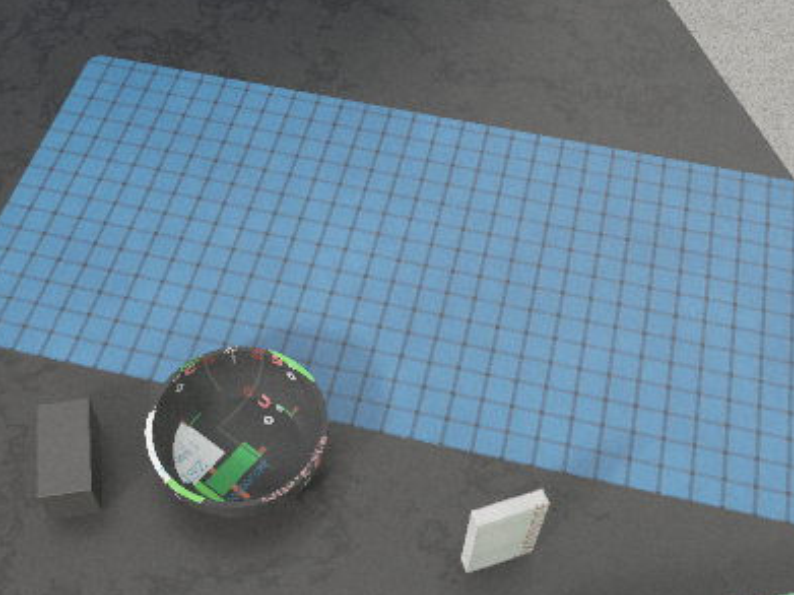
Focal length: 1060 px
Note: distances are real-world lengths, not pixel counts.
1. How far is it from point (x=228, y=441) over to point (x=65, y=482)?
7.4 cm
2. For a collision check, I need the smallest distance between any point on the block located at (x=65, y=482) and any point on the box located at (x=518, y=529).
15.8 cm
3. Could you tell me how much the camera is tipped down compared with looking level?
55 degrees
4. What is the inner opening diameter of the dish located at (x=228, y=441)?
7.4 cm
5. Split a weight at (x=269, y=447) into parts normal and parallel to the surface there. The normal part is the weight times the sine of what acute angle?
90 degrees
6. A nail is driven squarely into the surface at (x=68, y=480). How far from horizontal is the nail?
89 degrees
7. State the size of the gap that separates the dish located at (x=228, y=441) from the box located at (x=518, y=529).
7.0 cm
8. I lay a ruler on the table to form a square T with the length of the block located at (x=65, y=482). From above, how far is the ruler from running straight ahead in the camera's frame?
80 degrees
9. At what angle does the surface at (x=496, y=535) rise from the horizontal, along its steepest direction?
90 degrees
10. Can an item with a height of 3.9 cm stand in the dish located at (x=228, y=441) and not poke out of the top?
no
